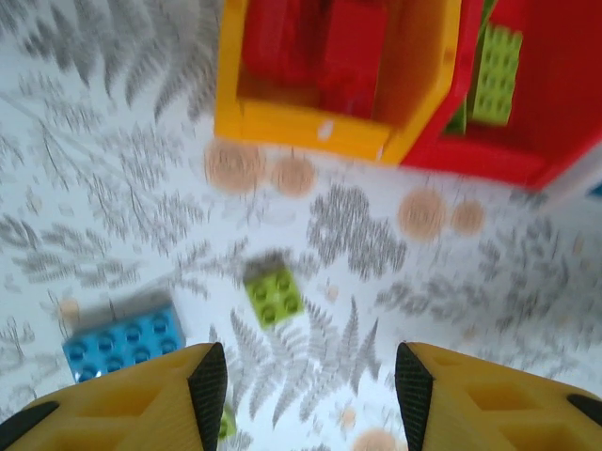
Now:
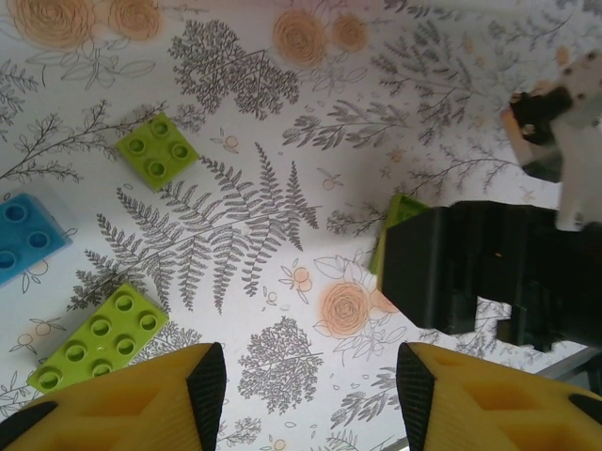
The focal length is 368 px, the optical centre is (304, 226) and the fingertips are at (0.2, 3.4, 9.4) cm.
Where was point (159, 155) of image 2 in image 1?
[275, 304]
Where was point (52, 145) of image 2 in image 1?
[197, 265]
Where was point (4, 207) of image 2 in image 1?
[151, 316]
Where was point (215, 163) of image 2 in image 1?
[314, 305]
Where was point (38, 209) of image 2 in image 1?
[173, 320]
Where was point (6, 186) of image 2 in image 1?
[155, 289]
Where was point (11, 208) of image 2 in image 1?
[156, 319]
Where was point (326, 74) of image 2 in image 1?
[434, 250]
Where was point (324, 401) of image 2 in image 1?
out of view
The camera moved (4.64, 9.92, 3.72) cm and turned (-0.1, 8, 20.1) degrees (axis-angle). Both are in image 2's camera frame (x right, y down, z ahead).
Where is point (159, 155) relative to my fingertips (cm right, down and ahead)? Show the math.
In image 1: (275, 304)
Lens distortion: small
Without the rotation = (275, 304) rotated by (0.1, -8, -20.1) degrees = (253, 319)
Parallax in y = 319 - 155 = 164 px
Pixels from centre = 319 - 226 = 93 px
Depth = (focal length * move down - pixels from centre * move ahead) / parallax = (368 * 9.92 - 93 * 3.72) / 164 = (3650.56 - 345.96) / 164 = 3304.6 / 164 = 20.1 cm
Right of the camera = (x - centre x) * depth / focal length = (159 - 304) * 20.1 / 368 = -7.9 cm
Down from the camera = (y - centre y) * depth / focal length = (155 - 226) * 20.1 / 368 = -3.9 cm
Offset = (right, down, depth) - fingertips = (-7.9, -3.9, 20.1) - (0.2, 3.4, 9.4) = (-8.1, -7.3, 10.7) cm
Between the fingers? no
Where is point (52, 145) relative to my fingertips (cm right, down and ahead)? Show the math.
In image 1: (197, 265)
Lens distortion: small
Without the rotation = (197, 265) rotated by (0.1, -8, -20.1) degrees = (161, 312)
Parallax in y = 312 - 145 = 167 px
Pixels from centre = 312 - 226 = 86 px
Depth = (focal length * move down - pixels from centre * move ahead) / parallax = (368 * 9.92 - 86 * 3.72) / 167 = (3650.56 - 319.92) / 167 = 3330.64 / 167 = 19.9 cm
Right of the camera ~ -13.8 cm
Down from the camera ~ -4.5 cm
Offset = (right, down, depth) - fingertips = (-13.8, -4.5, 19.9) - (0.2, 3.4, 9.4) = (-14.0, -7.9, 10.5) cm
Between the fingers? no
